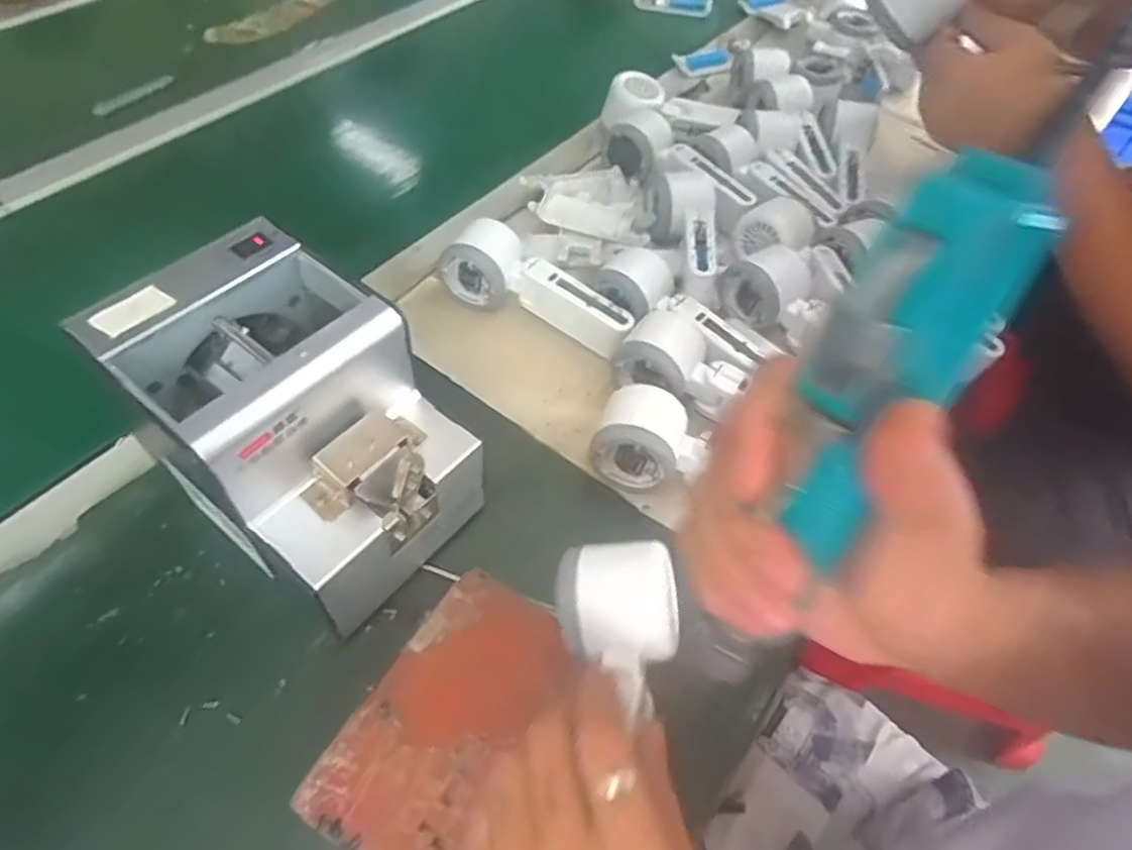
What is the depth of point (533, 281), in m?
0.520
